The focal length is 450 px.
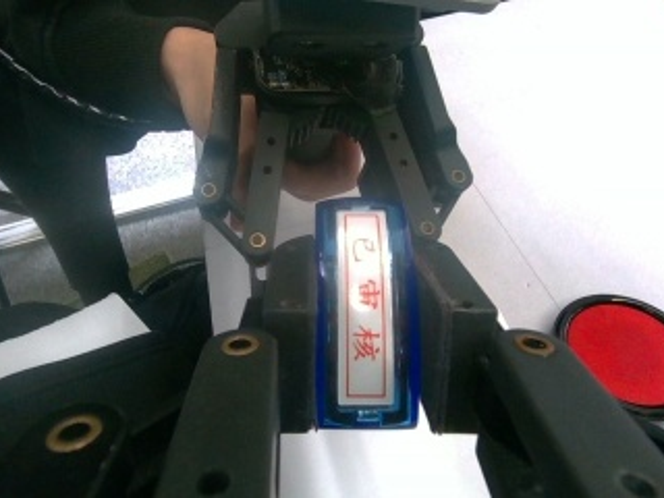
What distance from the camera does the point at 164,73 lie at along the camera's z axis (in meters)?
0.27

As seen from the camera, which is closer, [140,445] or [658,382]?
[140,445]

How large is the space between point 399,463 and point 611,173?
0.831 ft

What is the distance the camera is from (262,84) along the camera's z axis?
15.1 centimetres

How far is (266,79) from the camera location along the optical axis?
0.496ft

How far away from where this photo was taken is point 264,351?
0.224 feet

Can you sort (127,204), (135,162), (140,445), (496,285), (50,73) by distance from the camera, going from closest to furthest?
(140,445)
(496,285)
(50,73)
(127,204)
(135,162)

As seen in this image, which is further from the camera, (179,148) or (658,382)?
(179,148)

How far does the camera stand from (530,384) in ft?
0.20

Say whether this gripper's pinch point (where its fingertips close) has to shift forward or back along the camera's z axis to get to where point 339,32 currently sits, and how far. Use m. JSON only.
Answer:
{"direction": "forward", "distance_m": 0.021}

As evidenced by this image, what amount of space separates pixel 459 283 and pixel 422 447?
0.559ft

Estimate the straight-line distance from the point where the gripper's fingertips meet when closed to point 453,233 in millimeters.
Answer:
208

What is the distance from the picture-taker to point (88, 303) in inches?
20.26

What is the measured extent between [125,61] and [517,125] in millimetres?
295

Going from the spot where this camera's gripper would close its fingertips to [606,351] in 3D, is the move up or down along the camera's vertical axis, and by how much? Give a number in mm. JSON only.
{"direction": "down", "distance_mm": 46}

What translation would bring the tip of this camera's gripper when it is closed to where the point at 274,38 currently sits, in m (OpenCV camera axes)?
(-0.023, -0.071, 0.024)

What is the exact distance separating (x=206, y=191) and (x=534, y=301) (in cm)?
20.5

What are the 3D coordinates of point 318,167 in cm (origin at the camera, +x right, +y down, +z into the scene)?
(-0.7, -3.9, 21.4)

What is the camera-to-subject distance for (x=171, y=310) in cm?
39.2

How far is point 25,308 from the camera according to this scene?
34.9 cm

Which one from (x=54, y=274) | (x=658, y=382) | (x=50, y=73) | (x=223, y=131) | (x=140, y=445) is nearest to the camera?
(x=140, y=445)

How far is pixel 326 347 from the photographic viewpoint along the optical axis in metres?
0.08

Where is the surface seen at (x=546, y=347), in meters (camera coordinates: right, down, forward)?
(0.034, 0.015, 0.071)

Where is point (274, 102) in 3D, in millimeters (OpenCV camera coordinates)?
(-20, -51, 158)

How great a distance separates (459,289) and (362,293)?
18mm

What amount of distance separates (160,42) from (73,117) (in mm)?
114

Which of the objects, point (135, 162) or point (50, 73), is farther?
point (135, 162)
